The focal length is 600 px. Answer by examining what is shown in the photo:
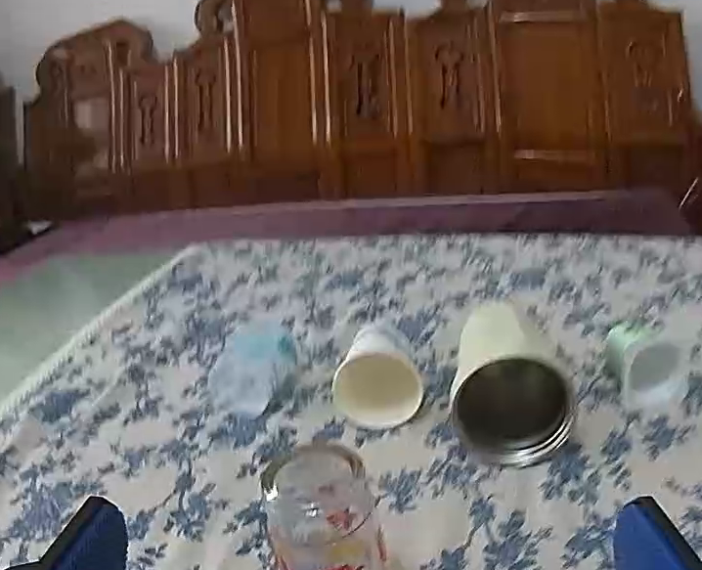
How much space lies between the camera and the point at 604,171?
1344mm

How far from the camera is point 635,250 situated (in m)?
0.751

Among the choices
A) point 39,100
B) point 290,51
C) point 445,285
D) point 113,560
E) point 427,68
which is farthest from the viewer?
point 39,100

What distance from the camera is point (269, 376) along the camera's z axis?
51.9 centimetres

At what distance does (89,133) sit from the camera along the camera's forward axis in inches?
73.11

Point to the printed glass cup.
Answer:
[330, 554]

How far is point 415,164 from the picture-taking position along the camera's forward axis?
1.505 meters

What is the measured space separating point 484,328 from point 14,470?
44.5cm

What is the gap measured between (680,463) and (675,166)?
1125mm

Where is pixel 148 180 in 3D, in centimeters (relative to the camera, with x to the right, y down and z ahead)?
(-63.0, -33.2, 178.8)

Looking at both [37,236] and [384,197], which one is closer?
[384,197]

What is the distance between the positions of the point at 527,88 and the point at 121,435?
4.083 feet

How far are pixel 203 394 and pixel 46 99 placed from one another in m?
1.800

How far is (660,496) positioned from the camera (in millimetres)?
359

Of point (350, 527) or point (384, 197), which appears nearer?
point (350, 527)

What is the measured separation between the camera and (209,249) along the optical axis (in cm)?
97.7

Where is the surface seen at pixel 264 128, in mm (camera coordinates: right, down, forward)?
(-242, -439, 1638)

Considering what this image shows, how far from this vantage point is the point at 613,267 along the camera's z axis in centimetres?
71.4
